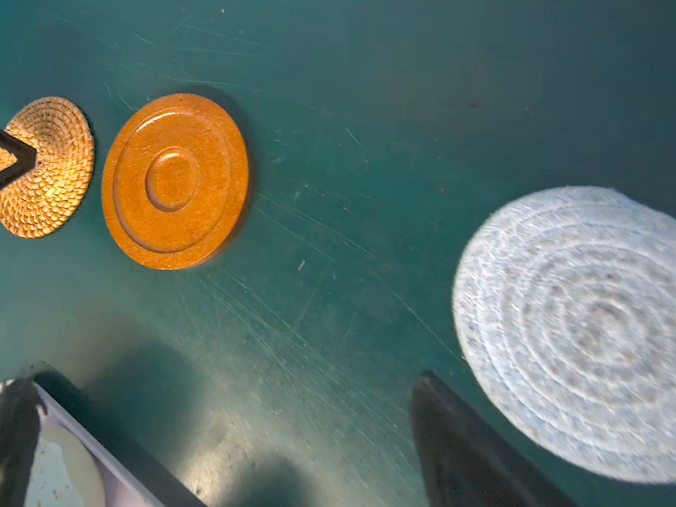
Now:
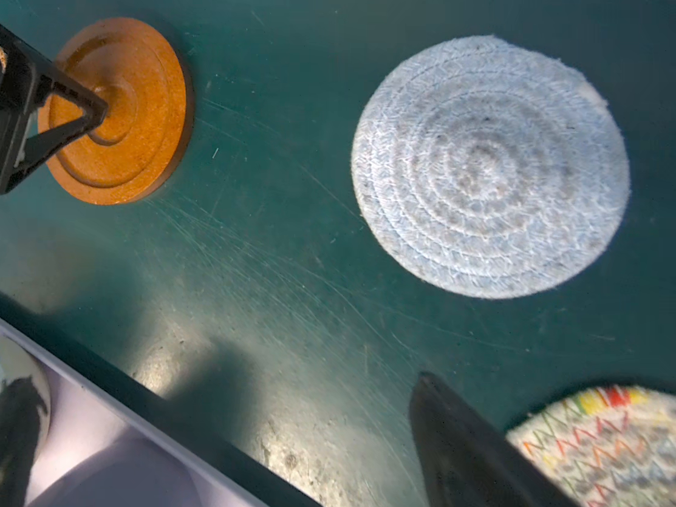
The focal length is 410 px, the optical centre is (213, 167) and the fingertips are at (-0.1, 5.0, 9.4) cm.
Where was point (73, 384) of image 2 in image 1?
[128, 488]
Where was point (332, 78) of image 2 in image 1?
[430, 206]
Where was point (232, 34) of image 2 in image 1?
[323, 148]
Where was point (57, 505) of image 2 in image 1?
out of view
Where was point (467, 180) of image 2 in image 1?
[588, 340]
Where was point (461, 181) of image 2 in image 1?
[580, 340]
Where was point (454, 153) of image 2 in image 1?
[571, 307]
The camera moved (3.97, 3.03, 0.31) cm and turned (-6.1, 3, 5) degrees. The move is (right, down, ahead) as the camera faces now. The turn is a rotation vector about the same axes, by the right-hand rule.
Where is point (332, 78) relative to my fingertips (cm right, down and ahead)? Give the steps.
Same point in image 1: (430, 206)
Lens distortion: small
Corrected for the turn = (430, 206) rotated by (6.1, -3, -5) degrees = (403, 144)
Parallax in x = 403 - 332 = 71 px
Pixels from centre = 403 - 213 = 190 px
Depth = (focal length × move right - pixels from centre × move ahead) / parallax = (410 × 3.97 - 190 × 0.31) / 71 = (1627.7 - 58.9) / 71 = 1568.8 / 71 = 22.1 cm
Right of the camera ≈ 6.4 cm
Down from the camera ≈ -4.5 cm
From the fingertips = (right, down, depth) - fingertips = (6.4, -4.5, 22.1) - (-0.1, 5.0, 9.4) = (6.5, -9.5, 12.7) cm
Between the fingers? no
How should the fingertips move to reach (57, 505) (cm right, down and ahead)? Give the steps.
Same point in image 1: out of view, so can't triangulate
Depth ≈ 16.2 cm
Right of the camera ≈ -6.2 cm
Down from the camera ≈ 12.6 cm
From the fingertips = (right, down, depth) - fingertips = (-6.2, 12.6, 16.2) - (-0.1, 5.0, 9.4) = (-6.1, 7.6, 6.8) cm
Between the fingers? no
